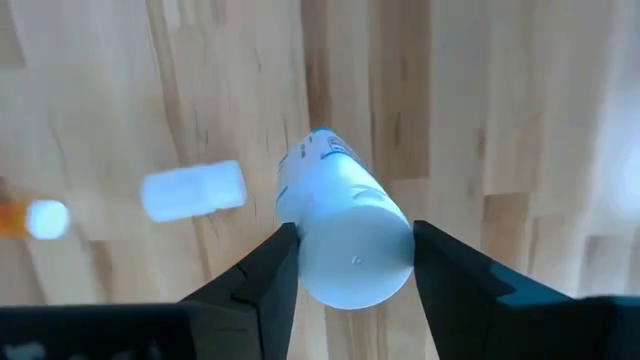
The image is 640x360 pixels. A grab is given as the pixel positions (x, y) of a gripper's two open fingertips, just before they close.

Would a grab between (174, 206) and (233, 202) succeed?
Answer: No

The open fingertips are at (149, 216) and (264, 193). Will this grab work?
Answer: Yes

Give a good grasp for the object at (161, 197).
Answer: [[135, 183], [256, 197]]

